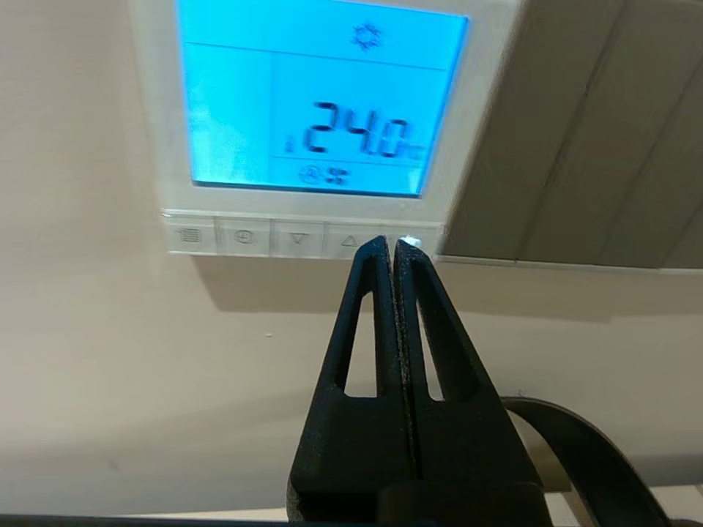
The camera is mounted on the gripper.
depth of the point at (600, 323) Along the camera's viewing axis, the point at (600, 323) is 22.2 centimeters out.
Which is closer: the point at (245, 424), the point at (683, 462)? Between the point at (245, 424) and the point at (683, 462), the one closer to the camera is the point at (245, 424).
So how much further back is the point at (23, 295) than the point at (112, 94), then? Relative to the point at (112, 94), the point at (23, 295) is further back by 4.4 centimeters.
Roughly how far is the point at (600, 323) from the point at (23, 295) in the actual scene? In the real scene, the point at (600, 323) and the point at (23, 295) are separated by 24.5 centimeters, point to point.
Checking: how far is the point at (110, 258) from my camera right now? The camera is separated from the point at (110, 258) by 17.0 centimeters.
